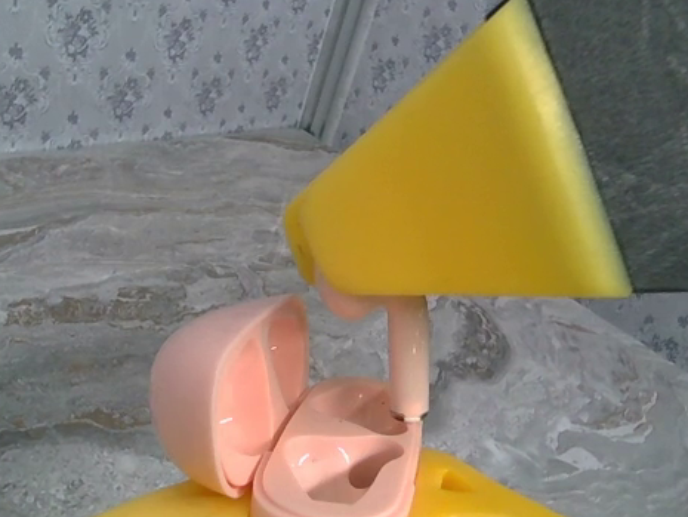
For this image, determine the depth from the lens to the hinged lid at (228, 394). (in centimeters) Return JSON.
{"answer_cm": 7}
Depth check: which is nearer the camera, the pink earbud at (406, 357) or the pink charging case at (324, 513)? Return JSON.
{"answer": "pink charging case"}
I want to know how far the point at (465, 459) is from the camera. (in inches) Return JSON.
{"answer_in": 15}
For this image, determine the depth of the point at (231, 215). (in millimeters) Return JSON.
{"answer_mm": 542}
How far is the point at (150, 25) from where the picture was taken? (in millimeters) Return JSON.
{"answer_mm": 587}
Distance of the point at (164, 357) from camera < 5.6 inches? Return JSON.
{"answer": true}
